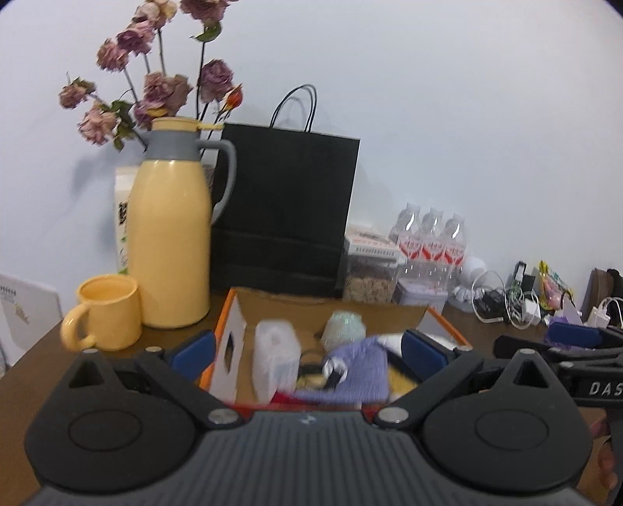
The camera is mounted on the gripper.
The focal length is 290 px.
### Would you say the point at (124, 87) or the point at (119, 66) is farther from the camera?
That's the point at (124, 87).

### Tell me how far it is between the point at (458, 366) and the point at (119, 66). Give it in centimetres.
Approximately 61.9 centimeters.

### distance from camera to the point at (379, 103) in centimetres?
I'd say 57.1 centimeters.

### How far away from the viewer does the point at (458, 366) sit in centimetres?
Its depth is about 8.0 centimeters.

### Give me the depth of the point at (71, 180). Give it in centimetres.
Its depth is about 56.7 centimeters.

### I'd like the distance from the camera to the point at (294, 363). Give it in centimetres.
The depth is 28.1 centimeters.

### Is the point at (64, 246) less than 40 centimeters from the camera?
No

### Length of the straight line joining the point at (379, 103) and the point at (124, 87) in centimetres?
Estimated: 61.4 centimeters.

